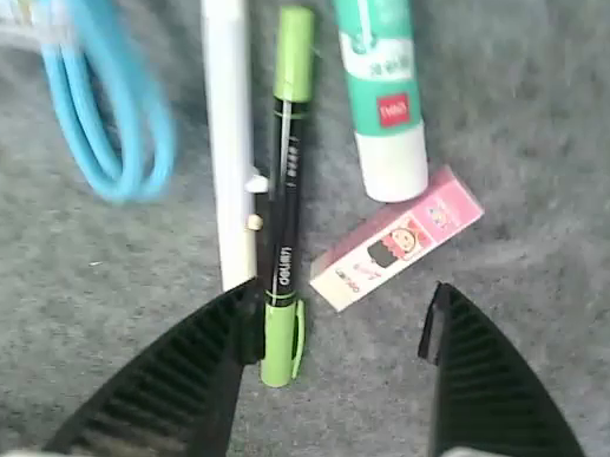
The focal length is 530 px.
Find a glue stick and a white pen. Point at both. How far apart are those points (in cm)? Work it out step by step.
Glue stick: at (378, 60), depth ≈ 14.1 cm
White pen: at (230, 119), depth ≈ 15.9 cm
Offset in the image plane ≈ 4.4 cm
Depth offset = 15.9 - 14.1 = 1.8 cm
Straight-line distance = √(offset in the image plane² + depth offset²) = √(4.4² + 1.8²) = 4.8 cm
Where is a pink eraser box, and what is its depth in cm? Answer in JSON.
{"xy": [397, 239], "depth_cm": 17.0}
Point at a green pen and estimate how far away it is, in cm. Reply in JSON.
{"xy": [282, 202], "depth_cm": 17.1}
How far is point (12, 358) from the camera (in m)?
0.221
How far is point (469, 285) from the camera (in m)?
0.192
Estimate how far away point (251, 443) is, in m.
0.233
